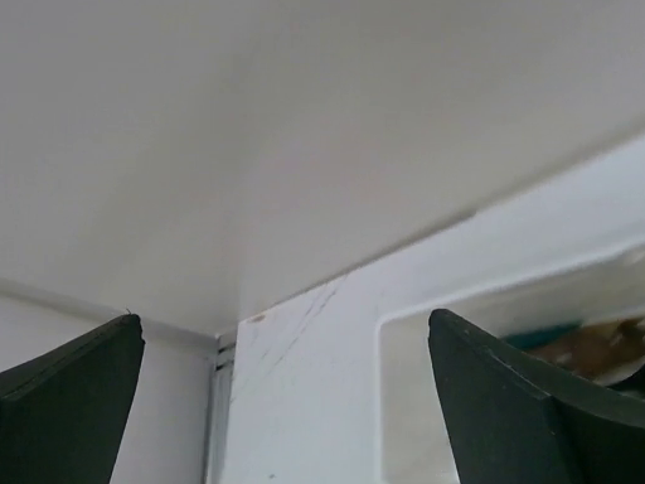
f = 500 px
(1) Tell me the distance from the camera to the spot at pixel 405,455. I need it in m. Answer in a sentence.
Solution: It's 0.391 m away.
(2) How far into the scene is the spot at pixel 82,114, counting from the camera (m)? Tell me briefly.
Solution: Somewhere near 0.399 m.
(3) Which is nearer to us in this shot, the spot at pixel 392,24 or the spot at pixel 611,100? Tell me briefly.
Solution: The spot at pixel 392,24.
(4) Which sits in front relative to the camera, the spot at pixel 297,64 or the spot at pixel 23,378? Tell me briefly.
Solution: Closer: the spot at pixel 23,378
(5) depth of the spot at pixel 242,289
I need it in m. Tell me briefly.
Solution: Close to 0.683 m.
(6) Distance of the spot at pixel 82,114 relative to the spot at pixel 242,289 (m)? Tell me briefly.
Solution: About 0.342 m apart.
